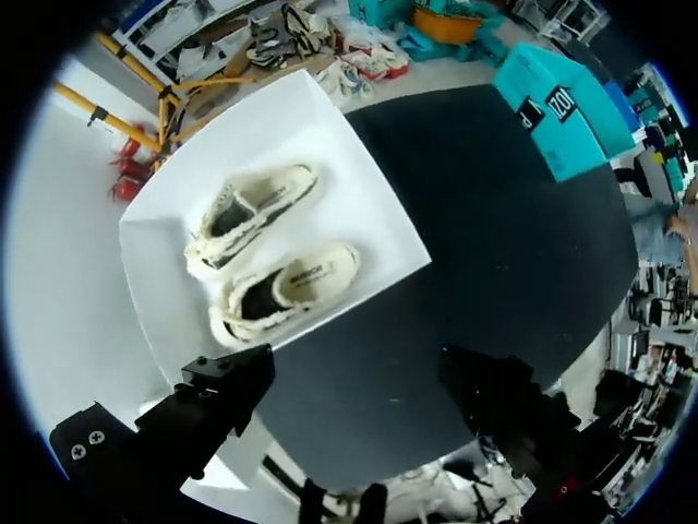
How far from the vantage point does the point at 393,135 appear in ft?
1.134

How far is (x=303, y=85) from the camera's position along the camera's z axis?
0.236 meters

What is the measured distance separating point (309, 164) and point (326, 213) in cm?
8.5

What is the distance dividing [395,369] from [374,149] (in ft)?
1.189

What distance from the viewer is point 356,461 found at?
1.133 feet

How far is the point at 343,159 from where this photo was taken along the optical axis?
33.7cm

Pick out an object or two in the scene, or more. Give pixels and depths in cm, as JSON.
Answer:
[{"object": "white box", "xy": [370, 207], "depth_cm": 33.9}]

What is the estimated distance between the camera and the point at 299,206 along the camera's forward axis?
0.324 meters

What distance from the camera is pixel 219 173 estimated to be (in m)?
0.316

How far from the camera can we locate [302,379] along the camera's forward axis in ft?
1.139

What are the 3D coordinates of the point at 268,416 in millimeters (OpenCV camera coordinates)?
(-164, 279, 349)

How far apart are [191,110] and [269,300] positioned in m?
1.820

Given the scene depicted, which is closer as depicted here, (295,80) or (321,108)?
(295,80)

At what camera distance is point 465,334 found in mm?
340

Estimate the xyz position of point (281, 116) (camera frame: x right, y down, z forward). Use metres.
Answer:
(-0.110, -0.228, 0.277)

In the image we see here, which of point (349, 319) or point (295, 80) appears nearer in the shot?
point (295, 80)

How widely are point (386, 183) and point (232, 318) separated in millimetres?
254

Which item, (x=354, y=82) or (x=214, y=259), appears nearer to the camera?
(x=214, y=259)
